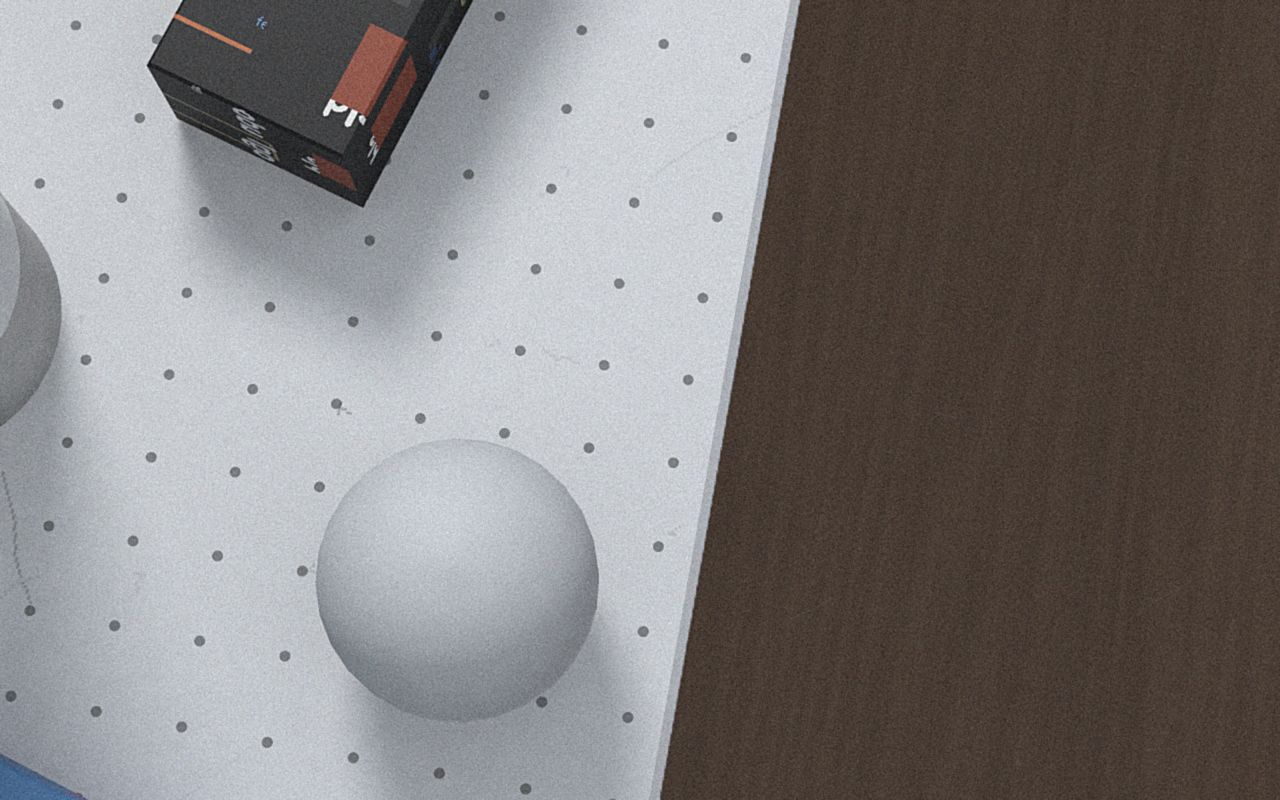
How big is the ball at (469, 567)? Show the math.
Actual size: about 5.5 cm
Edges: (362, 682), (554, 477)
Apparent size = sqrt((554 - 362)^2 + (682 - 477)^2) = 281 px
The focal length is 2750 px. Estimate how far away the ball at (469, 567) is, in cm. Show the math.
Depth = focal length * actual size / apparent size = 2750 * 5.5 / 281 = 53.8 cm
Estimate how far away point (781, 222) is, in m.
1.52
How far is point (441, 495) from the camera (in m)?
0.53
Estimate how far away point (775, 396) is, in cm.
149.8
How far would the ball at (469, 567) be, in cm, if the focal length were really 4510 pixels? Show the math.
Depth = focal length * actual size / apparent size = 4510 * 5.5 / 281 = 88.3 cm
